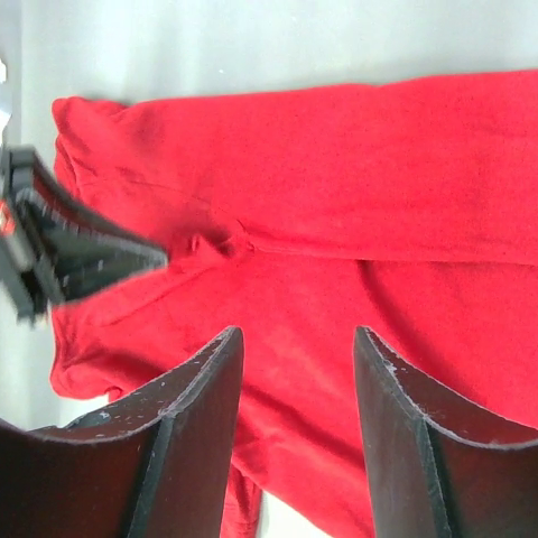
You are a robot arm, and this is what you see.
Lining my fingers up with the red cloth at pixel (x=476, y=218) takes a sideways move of 11 centimeters right.
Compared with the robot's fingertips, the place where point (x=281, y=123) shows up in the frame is higher.
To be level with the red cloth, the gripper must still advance 12 centimeters.
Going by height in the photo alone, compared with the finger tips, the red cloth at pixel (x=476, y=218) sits higher.
